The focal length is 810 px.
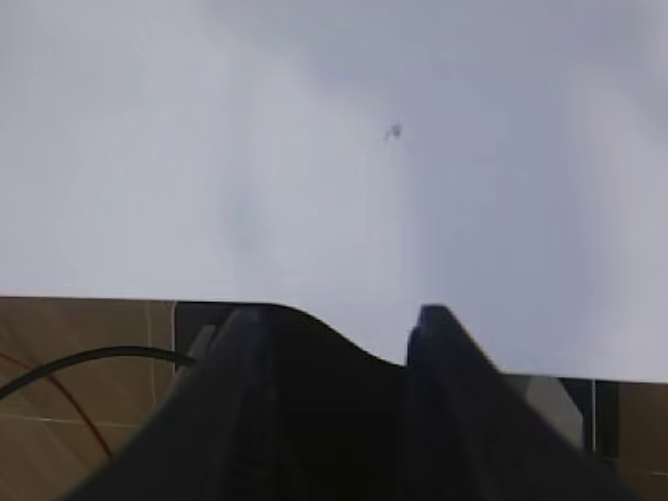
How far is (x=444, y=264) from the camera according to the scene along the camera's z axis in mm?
323

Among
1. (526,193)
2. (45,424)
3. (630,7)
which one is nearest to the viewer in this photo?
(630,7)

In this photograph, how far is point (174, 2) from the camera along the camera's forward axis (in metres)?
0.337

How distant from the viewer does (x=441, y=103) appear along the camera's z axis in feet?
1.017

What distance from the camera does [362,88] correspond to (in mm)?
319

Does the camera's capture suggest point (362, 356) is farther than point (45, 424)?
No

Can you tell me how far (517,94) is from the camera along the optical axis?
0.986ft

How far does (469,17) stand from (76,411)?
1.190 m

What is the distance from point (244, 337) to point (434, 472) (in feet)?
0.096

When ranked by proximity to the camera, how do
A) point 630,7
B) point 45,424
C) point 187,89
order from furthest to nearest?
point 45,424, point 187,89, point 630,7

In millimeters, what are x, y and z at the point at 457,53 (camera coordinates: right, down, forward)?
(48, -75, 304)

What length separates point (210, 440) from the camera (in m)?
0.085

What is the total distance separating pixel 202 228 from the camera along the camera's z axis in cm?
35.3

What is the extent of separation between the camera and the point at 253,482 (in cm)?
10.4

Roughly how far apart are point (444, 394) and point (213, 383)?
2.7 cm

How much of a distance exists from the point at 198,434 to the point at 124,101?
291 millimetres

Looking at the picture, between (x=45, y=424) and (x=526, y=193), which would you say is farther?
(x=45, y=424)

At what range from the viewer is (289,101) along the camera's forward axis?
12.96 inches

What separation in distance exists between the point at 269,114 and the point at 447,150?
7.6 centimetres

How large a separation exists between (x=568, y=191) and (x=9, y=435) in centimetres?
130.9

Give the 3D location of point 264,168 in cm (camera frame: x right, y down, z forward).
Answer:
(-2.9, -3.4, 33.9)

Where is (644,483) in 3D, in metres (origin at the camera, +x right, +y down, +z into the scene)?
(0.400, 0.298, 1.090)

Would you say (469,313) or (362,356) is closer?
(469,313)
